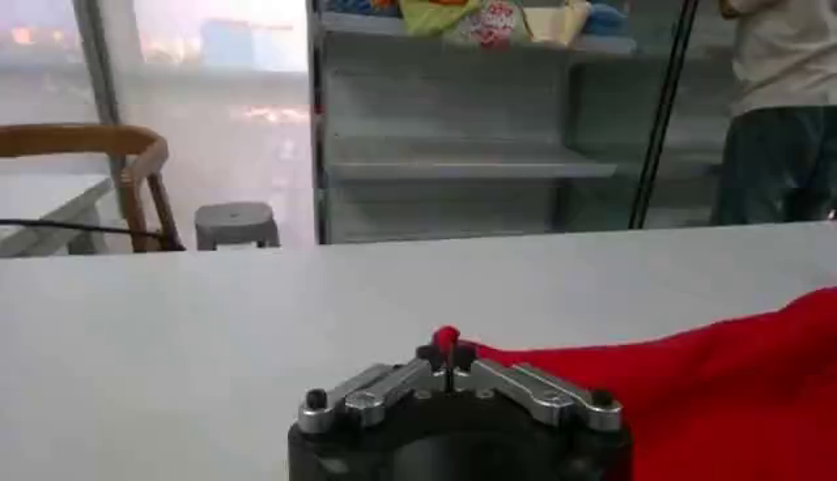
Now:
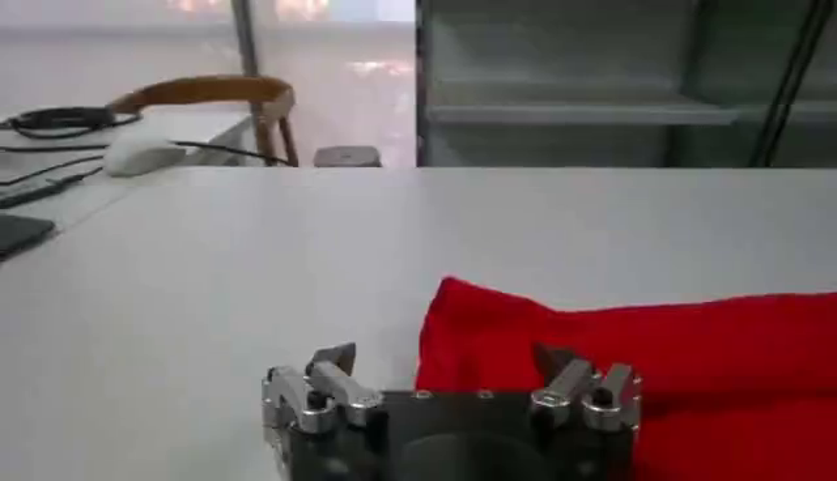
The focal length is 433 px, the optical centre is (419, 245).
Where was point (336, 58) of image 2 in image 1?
[217, 107]
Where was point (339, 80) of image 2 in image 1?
[221, 131]
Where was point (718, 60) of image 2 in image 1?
[593, 119]
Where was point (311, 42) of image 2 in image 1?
[187, 89]
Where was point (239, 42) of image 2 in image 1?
[93, 84]
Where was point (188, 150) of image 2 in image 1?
[8, 232]
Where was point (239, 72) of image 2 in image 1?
[95, 119]
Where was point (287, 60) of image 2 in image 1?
[155, 106]
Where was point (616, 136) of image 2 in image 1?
[511, 187]
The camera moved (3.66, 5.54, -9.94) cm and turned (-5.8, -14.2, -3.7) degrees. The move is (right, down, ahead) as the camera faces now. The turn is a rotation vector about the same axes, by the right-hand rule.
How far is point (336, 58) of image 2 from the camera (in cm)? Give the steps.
Match in image 1: (217, 107)
Lens distortion: small
With the camera's turn undone = (217, 107) rotated by (5.8, 14.2, 3.7) degrees = (341, 61)
Parallax in x = 341 - 336 = 5 px, too small to triangulate
Estimated depth: about 173.8 cm
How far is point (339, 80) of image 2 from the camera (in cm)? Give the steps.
Match in image 1: (221, 131)
Lens distortion: small
With the camera's turn undone = (221, 131) rotated by (5.8, 14.2, 3.7) degrees = (344, 84)
Parallax in x = 344 - 339 = 5 px, too small to triangulate
Estimated depth: about 177.8 cm
